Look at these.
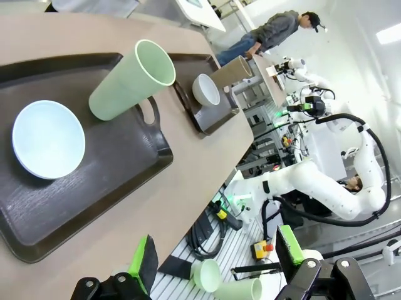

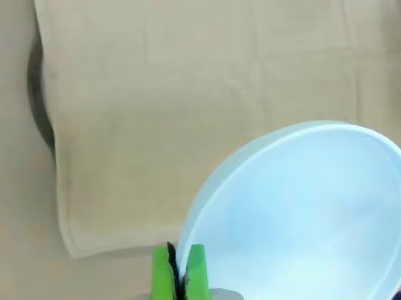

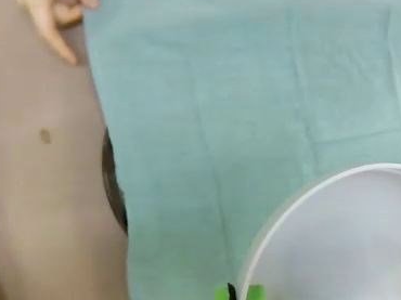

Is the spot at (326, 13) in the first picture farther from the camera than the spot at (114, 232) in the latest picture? Yes.
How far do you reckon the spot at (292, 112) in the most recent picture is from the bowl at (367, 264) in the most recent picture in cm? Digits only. 23.9
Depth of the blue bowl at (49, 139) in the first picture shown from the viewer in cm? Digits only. 30.8
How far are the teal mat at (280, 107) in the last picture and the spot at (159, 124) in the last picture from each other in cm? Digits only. 12.1
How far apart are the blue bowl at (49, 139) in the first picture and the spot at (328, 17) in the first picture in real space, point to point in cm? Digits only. 434.5
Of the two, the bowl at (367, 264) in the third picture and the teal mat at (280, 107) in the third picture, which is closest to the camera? bowl
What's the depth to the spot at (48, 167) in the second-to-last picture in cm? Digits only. 37.3
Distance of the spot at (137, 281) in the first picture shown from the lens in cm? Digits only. 9.1
